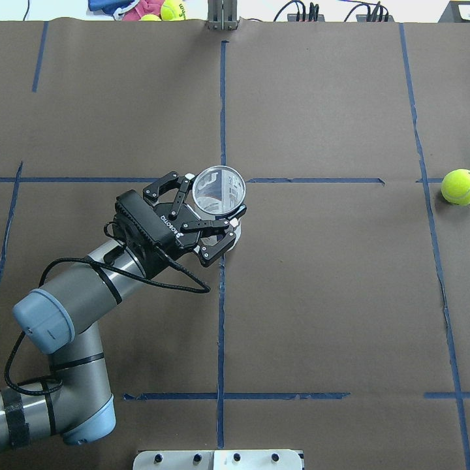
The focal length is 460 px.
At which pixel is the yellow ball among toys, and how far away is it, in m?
(171, 10), 1.116 m
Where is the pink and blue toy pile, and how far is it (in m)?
(121, 10), 1.164 m
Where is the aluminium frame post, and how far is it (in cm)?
(221, 14), 99.0 cm
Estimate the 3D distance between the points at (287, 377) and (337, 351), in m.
0.099
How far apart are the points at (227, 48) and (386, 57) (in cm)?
35.2
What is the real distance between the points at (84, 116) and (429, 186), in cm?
71.0
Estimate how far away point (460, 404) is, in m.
0.758
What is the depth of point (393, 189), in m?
0.894
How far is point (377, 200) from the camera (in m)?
0.888
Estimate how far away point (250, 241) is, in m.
0.853
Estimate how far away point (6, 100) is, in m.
0.963
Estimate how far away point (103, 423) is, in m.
0.622
